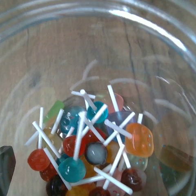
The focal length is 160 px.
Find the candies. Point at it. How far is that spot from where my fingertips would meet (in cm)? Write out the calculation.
Where the fingertips would meet: pixel (86, 155), depth ~ 9.5 cm
Candies: pixel (89, 151), depth ~ 10.0 cm
Ahead = object depth - fingertip depth = 10.0 - 9.5 = 0.5 cm
Right of the fingertips ~ 0.2 cm
Down from the fingertips ~ -0.1 cm
Straight-line distance = sqrt(ahead**2 + right**2 + down**2) = sqrt(0.5**2 + 0.2**2 + (-0.1)**2) = 0.5 cm
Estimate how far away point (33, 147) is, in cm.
13.0
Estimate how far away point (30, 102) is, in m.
0.14
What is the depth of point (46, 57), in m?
0.15
